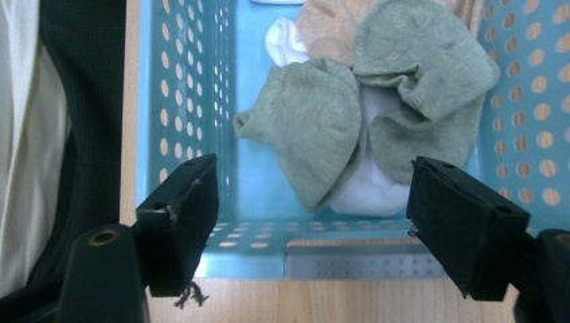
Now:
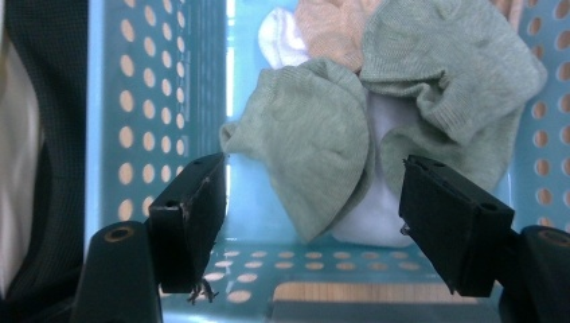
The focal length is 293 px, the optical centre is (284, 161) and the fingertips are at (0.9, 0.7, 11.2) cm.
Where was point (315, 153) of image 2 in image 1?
[318, 130]
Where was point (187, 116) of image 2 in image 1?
[204, 107]
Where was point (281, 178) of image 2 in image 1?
[289, 155]
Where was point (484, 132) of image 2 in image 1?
[454, 119]
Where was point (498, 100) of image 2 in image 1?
[461, 89]
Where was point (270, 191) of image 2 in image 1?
[278, 170]
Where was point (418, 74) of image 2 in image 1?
[399, 68]
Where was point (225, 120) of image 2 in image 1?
[236, 112]
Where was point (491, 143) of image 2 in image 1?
[460, 128]
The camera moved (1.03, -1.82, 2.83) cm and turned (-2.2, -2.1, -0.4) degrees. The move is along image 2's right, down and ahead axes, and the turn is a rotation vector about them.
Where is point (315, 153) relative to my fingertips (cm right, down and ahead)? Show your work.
Match in image 1: (318, 130)
Lens distortion: small
Corrected for the turn = (318, 130) rotated by (2.2, 2.1, 0.4) degrees = (329, 119)
Disparity in y = 119 - 153 = -34 px
Pixels from centre = 119 - 161 = -42 px
Depth = (focal length · move down - pixels from centre · move ahead) / disparity = (293 · (-1.82) - (-42) · 2.83) / (-34) = (-533.26 - (-118.86)) / (-34) = -414.4 / (-34) = 12.2 cm
Right of the camera = (x - centre x) · depth / focal length = (315 - 284) · 12.2 / 293 = 1.3 cm
Down from the camera = (y - centre y) · depth / focal length = (153 - 161) · 12.2 / 293 = -0.3 cm
From the fingertips = (right, down, depth) - fingertips = (1.3, -0.3, 12.2) - (0.9, 0.7, 11.2) = (0.4, -1.0, 1.0) cm
Would the fingertips close on that exact spot? maybe
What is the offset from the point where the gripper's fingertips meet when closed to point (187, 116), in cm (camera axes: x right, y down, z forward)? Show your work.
Match in image 1: (204, 107)
Lens distortion: small
Corrected for the turn = (204, 107) rotated by (2.2, 2.1, 0.4) degrees = (215, 95)
Disparity in x = 215 - 187 = 28 px
Pixels from centre = 215 - 284 = -69 px
Depth = (focal length · move right - pixels from centre · move ahead) / disparity = (293 · 1.03 - (-69) · 2.83) / 28 = (301.79 - (-195.27)) / 28 = 497.06 / 28 = 17.8 cm
Right of the camera = (x - centre x) · depth / focal length = (187 - 284) · 17.8 / 293 = -5.9 cm
Down from the camera = (y - centre y) · depth / focal length = (116 - 161) · 17.8 / 293 = -2.7 cm
From the fingertips = (right, down, depth) - fingertips = (-5.9, -2.7, 17.8) - (0.9, 0.7, 11.2) = (-6.8, -3.4, 6.6) cm
Would the fingertips close on that exact spot? no
